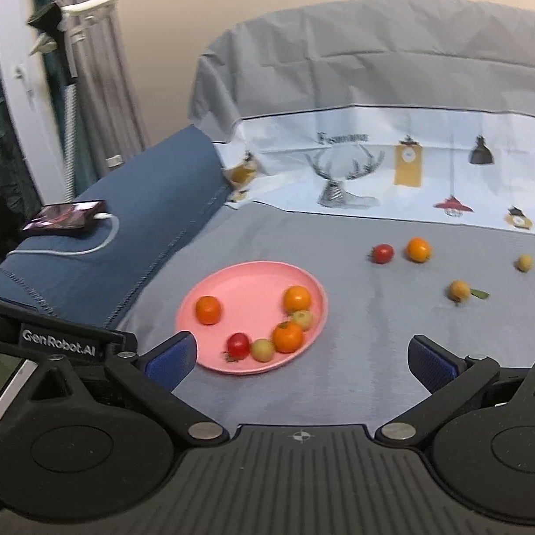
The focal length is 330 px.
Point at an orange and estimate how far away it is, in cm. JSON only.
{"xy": [419, 249], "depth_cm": 48.1}
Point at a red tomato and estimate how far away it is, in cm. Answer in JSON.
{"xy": [383, 253], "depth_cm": 49.5}
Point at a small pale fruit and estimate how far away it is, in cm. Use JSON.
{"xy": [524, 263], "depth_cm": 43.1}
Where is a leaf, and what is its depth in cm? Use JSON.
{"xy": [480, 294], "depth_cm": 41.5}
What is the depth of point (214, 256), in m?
0.549
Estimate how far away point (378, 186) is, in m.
0.682
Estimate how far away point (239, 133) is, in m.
0.710
